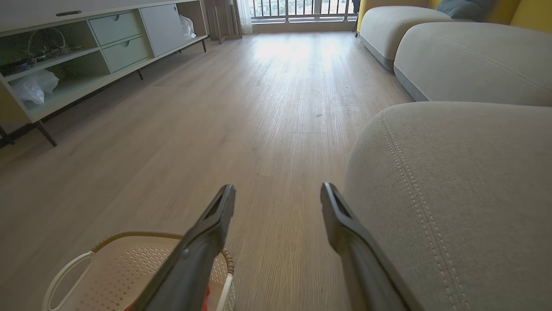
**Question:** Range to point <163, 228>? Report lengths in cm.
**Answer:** 60.8

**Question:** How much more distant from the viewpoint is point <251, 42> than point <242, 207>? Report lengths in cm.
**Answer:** 195.0

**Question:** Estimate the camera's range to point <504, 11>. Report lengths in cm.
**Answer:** 104.1

